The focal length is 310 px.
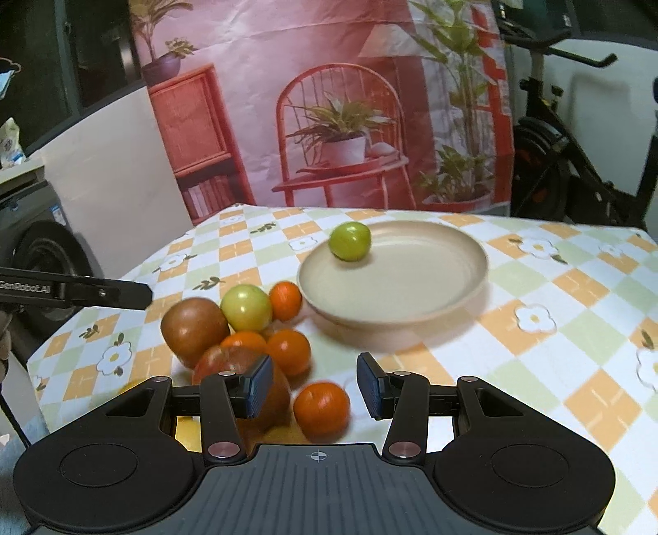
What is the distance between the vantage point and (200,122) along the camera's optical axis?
0.750m

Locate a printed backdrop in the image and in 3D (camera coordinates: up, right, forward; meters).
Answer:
[329, 102], at (0.552, 0.043, 0.798)

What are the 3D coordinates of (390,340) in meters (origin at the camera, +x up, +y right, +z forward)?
(-0.044, 0.062, 0.247)

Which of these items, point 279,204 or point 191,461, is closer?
point 191,461

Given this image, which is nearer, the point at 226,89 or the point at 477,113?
the point at 226,89

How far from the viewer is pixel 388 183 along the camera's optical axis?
0.968 m

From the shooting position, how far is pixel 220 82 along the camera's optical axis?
2.298 ft

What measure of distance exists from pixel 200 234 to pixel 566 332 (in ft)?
1.988

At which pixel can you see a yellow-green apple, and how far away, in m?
(246, 308), 0.254 m

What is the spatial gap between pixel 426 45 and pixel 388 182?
522 millimetres

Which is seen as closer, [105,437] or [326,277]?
[105,437]

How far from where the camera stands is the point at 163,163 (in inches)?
41.04

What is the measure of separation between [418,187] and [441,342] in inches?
35.40

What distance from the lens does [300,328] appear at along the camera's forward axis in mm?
285

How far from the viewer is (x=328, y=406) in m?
0.179

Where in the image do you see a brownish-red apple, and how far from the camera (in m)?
(194, 329), 0.231 m

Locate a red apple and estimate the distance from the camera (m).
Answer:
(276, 400), 0.186 m

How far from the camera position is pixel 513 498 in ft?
0.112

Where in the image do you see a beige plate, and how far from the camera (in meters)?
(432, 287), 0.284 meters

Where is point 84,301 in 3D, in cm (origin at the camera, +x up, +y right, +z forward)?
(-0.8, -13.8, 14.7)

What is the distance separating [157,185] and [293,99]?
66.5 centimetres

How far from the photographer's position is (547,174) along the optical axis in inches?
35.34
